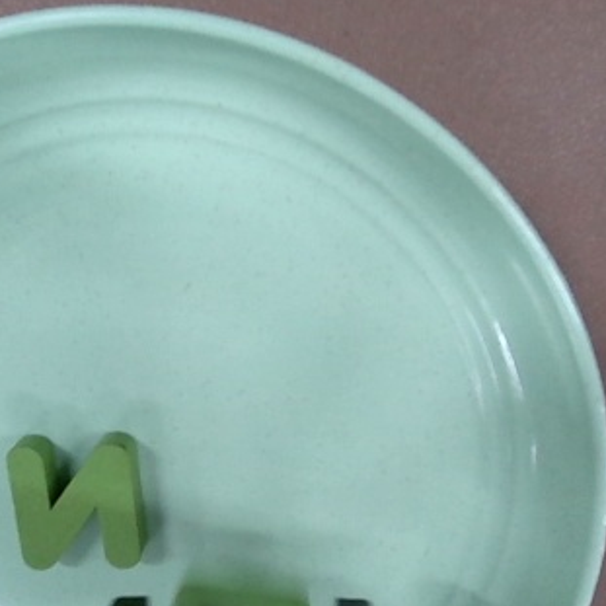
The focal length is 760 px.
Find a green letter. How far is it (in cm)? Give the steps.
Position in the image: (106, 486)
Edges: (15, 503), (141, 500)
Size in pixels = sqrt((141 - 15)^2 + (503 - 500)^2) = 126 px
Real size ≈ 3.0 cm
Distance from the camera = focal length * real size / size in pixels = 760 * 3.0 / 126 = 18.1 cm
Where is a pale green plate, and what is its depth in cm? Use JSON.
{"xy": [166, 227], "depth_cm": 16.5}
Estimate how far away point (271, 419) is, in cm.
17.5
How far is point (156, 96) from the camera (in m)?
0.151
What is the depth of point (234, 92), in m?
0.147
